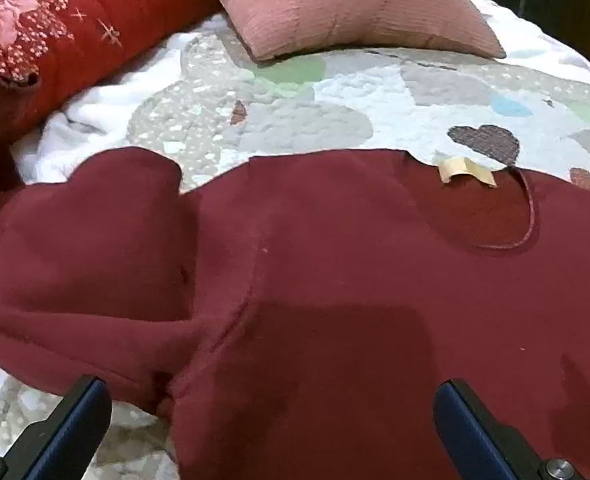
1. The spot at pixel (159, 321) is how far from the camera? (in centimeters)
16.4 centimeters.
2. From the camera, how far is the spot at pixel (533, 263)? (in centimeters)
23.3 centimeters.
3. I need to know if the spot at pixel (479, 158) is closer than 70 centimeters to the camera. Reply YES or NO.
YES.
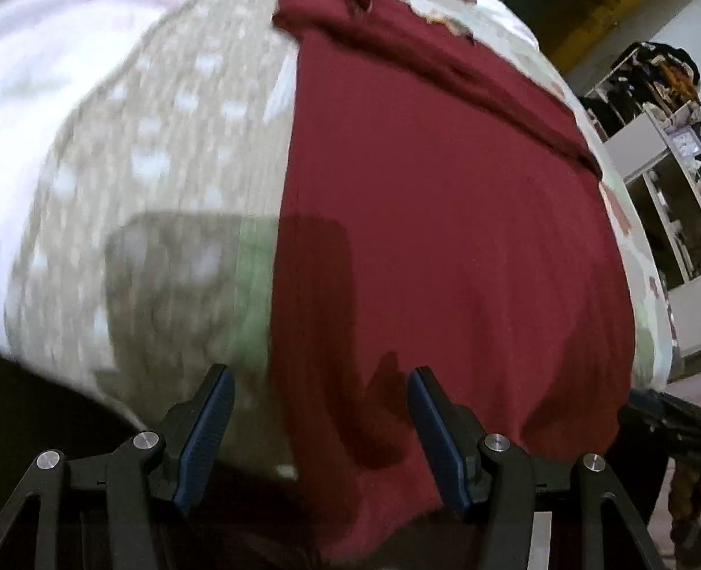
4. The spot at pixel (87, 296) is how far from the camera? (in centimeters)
9.7 centimeters.
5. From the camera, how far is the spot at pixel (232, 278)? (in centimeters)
12.5 centimeters.
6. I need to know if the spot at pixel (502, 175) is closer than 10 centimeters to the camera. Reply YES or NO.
NO.
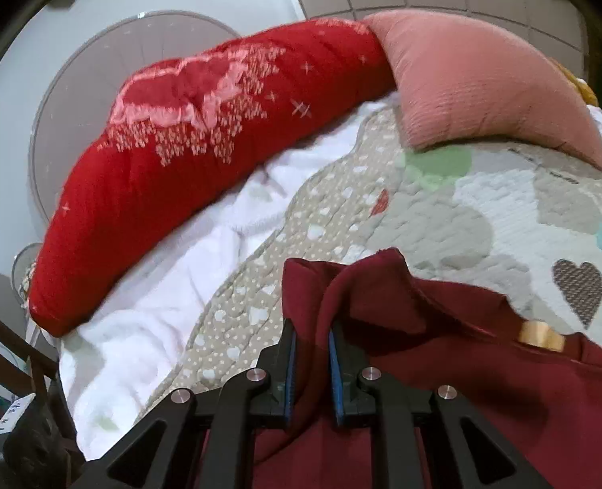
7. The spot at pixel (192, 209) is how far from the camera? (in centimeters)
31.1 centimeters.
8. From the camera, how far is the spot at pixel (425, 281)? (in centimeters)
15.9 centimeters.
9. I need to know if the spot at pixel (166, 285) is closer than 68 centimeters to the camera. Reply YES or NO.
YES.
